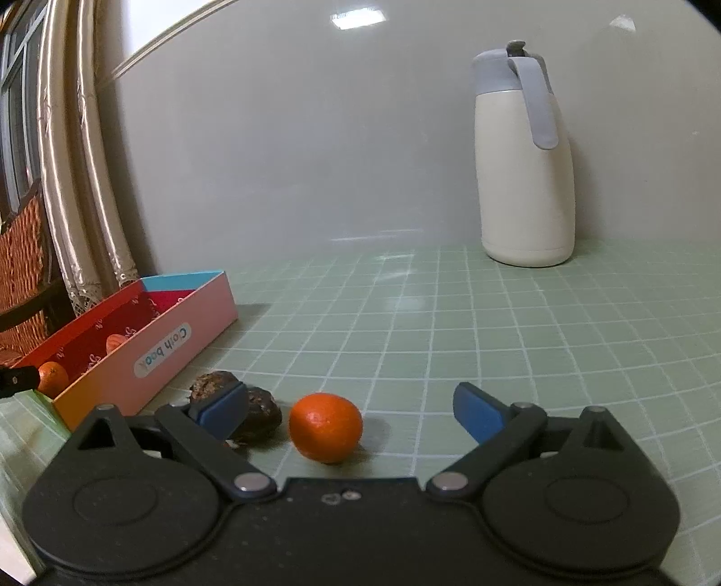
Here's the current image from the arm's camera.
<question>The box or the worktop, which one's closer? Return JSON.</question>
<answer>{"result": "box"}</answer>
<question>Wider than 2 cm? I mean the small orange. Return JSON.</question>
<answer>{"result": true}</answer>
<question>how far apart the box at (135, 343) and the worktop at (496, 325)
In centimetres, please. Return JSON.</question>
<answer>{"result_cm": 29.6}</answer>
